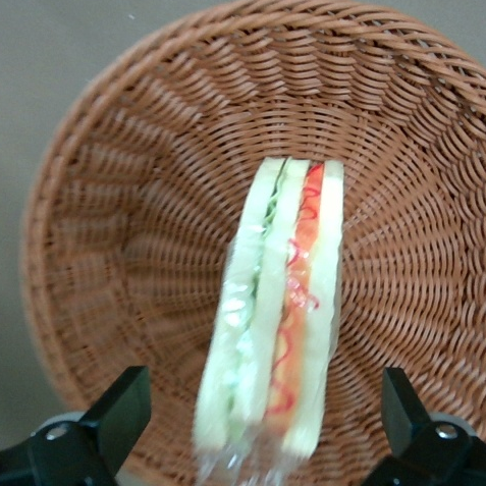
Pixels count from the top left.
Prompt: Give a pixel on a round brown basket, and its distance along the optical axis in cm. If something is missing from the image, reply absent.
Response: (x=460, y=200), 24 cm

